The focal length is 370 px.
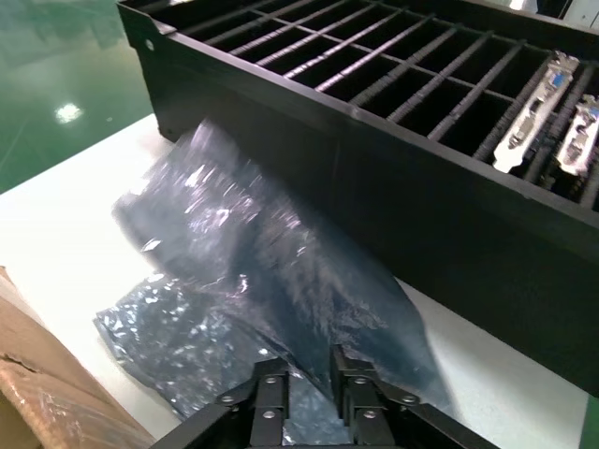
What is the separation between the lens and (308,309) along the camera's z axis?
1.046 feet

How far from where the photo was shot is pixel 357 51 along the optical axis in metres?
0.45

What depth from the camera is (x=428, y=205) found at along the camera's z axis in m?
0.31

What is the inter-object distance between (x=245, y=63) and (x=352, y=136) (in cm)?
12.8

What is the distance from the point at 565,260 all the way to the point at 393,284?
14.1 cm

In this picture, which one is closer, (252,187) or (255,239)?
(255,239)

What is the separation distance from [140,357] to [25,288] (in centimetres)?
13.4

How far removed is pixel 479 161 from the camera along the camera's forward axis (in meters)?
0.27

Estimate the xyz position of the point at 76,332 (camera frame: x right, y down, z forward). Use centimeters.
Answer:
(-18.3, 9.1, 30.1)

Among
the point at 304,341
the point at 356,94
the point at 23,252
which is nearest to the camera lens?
the point at 304,341

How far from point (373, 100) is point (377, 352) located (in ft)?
0.78

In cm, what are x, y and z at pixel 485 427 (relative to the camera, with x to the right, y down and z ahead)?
(14.5, 15.8, 28.0)

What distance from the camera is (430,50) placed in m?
0.44

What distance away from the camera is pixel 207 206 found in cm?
40.4

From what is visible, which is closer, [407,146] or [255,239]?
[407,146]

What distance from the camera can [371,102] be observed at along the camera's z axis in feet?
1.19

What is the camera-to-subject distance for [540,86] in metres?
0.31
